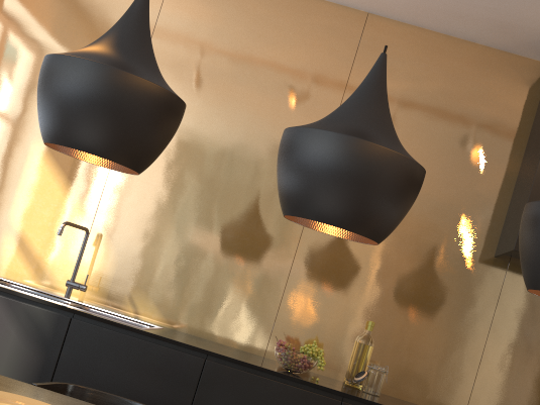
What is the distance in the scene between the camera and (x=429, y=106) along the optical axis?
185 inches

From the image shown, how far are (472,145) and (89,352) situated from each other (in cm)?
222

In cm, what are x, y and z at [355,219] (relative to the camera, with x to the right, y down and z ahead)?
(22, 5, 231)

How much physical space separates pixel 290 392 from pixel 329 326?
777 millimetres

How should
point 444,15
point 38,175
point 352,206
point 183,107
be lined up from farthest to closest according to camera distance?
point 38,175, point 444,15, point 183,107, point 352,206

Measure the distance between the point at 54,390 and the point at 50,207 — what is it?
68.4 inches

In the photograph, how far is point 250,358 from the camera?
13.9 feet

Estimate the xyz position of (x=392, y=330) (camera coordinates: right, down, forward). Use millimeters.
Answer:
(631, 663, 4569)

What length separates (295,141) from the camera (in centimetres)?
236

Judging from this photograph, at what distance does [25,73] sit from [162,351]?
184 centimetres

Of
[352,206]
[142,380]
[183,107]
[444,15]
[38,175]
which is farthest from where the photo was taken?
[38,175]

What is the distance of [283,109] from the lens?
15.6 feet

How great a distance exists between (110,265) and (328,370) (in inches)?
49.9

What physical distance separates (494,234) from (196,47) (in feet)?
6.08

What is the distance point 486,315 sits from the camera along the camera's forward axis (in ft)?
14.9

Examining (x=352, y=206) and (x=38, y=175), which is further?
(x=38, y=175)

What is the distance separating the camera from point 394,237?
4631mm

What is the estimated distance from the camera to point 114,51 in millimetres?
2443

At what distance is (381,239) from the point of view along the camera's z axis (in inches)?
94.8

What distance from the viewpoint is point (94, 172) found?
4.77 metres

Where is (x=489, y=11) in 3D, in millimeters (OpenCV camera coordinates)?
(1040, -902, 4276)

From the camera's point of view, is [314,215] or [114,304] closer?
[314,215]
